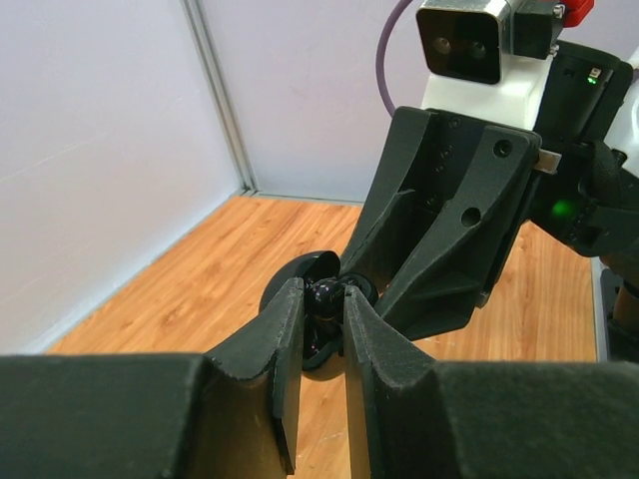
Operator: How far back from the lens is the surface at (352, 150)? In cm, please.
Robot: About 82.2 cm.
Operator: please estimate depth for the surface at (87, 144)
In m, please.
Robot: About 0.634 m.
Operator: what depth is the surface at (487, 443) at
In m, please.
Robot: About 0.030 m.
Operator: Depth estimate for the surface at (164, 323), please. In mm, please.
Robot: About 588 mm.
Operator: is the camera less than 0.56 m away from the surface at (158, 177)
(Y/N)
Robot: N.
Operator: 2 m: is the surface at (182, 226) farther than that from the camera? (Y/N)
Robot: N.
